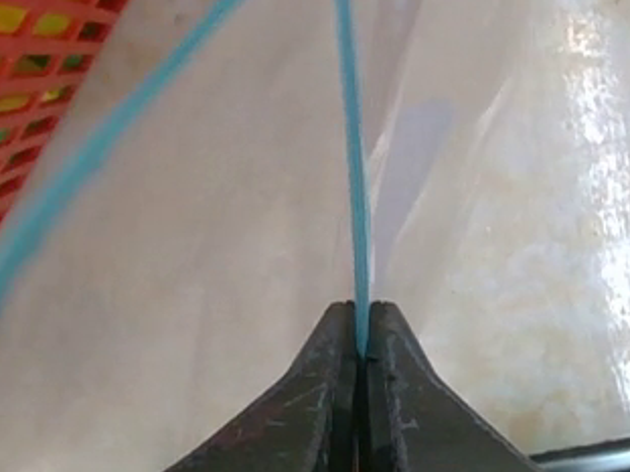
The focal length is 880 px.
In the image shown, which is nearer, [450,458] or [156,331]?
[450,458]

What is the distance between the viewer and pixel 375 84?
370 millimetres

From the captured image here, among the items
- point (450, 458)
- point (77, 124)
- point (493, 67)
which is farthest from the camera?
point (77, 124)

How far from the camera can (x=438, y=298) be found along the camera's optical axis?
15.19 inches

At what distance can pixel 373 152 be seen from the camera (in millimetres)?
376

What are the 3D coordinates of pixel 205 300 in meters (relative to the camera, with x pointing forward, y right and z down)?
(0.399, -0.048, 0.029)

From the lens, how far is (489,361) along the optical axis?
1.275ft

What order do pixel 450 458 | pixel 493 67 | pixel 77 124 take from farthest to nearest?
pixel 77 124, pixel 493 67, pixel 450 458

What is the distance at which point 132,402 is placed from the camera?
413mm

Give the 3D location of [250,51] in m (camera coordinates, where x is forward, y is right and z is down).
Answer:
(0.373, -0.027, -0.079)

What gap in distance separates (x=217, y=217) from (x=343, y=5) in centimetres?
10.7

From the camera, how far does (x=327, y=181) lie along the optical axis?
0.381 metres

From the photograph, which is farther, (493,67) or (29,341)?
(29,341)

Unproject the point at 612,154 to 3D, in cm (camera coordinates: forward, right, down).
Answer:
(36.4, 12.7, -3.5)

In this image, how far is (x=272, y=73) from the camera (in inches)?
14.74

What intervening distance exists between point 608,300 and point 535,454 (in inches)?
3.08

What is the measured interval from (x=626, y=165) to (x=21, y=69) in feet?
0.797

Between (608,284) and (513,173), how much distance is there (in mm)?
65

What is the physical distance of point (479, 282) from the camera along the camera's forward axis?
0.382 meters

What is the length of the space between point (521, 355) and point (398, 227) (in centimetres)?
8.0

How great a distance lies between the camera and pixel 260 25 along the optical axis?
1.216 ft

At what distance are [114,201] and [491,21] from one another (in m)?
0.181

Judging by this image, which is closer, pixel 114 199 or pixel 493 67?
pixel 493 67
